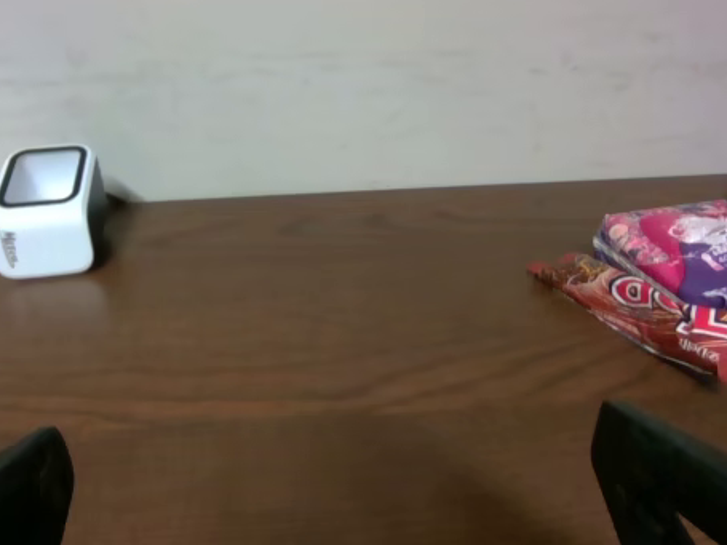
- pixel <240, 392> range from camera: 13.2 inches
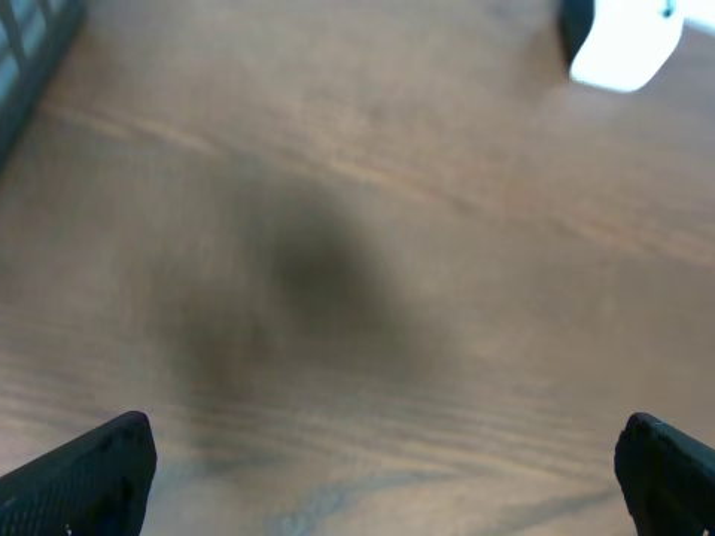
- pixel <638, 60> range from camera: 17.0 inches
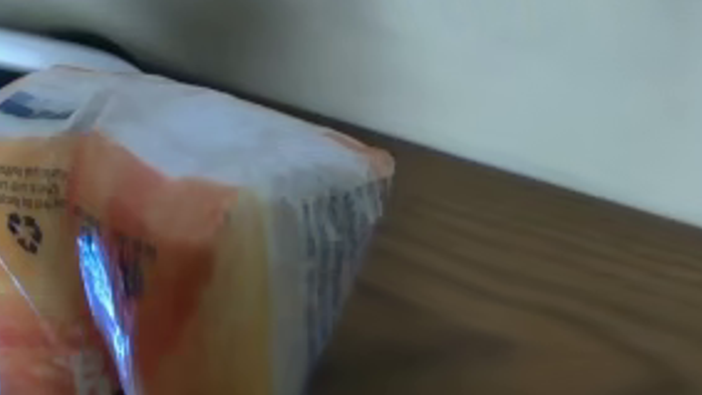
- pixel <636, 170> range from camera: 12.2 inches
